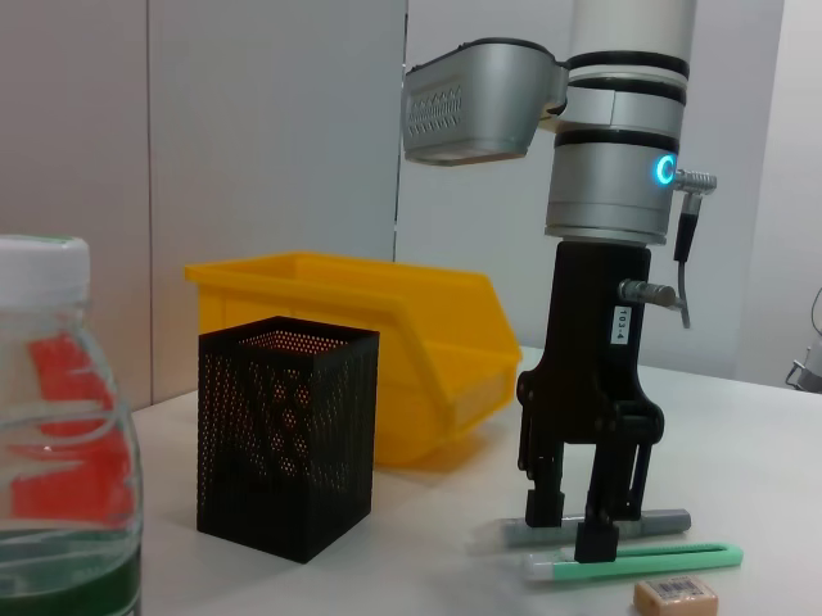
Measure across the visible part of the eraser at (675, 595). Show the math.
Physical size ≈ 3.8 cm
Opposite edges: (633, 595), (717, 595)
Size in the image = 717 − 633 = 84 px
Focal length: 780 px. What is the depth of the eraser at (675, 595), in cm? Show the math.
Depth = focal length × physical size / size in the image = 780 × 3.8 / 84 = 35.3 cm
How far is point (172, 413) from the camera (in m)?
0.611
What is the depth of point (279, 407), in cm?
39.1
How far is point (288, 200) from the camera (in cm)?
75.2
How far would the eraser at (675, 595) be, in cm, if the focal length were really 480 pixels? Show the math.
Depth = focal length × physical size / size in the image = 480 × 3.8 / 84 = 21.7 cm
